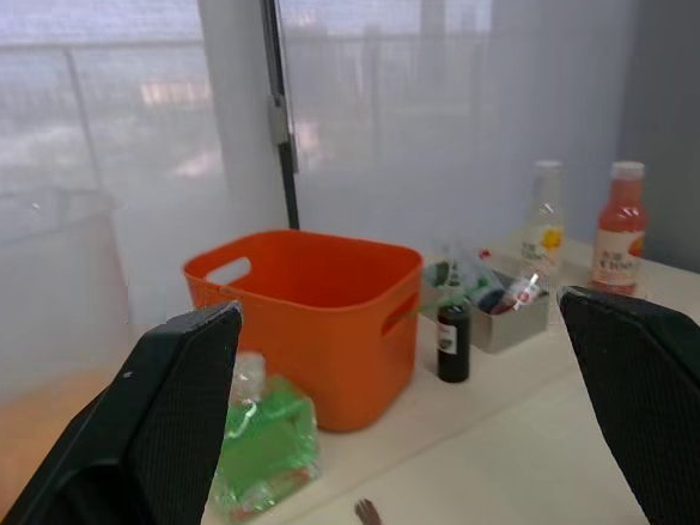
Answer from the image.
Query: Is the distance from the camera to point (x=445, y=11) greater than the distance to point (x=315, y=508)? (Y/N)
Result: Y
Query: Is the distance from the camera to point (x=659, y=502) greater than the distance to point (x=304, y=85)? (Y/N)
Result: N
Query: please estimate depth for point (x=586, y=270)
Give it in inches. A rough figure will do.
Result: 29
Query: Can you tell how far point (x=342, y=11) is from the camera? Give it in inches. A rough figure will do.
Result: 31
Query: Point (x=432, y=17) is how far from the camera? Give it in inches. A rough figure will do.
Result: 34
